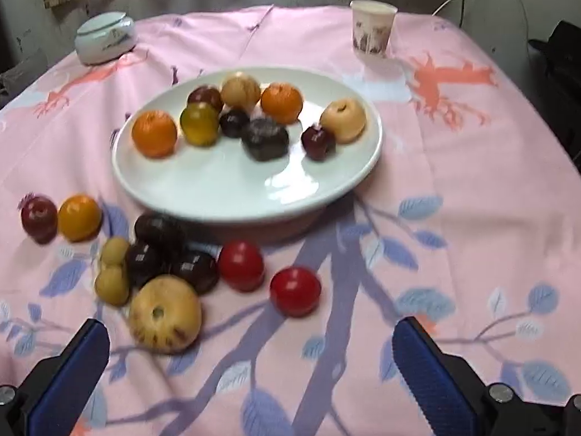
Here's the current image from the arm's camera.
If I'm looking through this camera, how far away is the white plate at <215, 183>? Answer in a sentence.

The white plate at <215, 183> sits about 298 mm away.

Across, is the red tomato at <296, 289> bigger than 50 mm? Reply YES or NO.

NO

Estimate how far from the lens the red tomato at <296, 289> is. Tell me briefly.

Somewhere near 203 mm.

Report the depth value at the paper cup at <373, 17>. Tell me briefly.

Close to 409 mm.

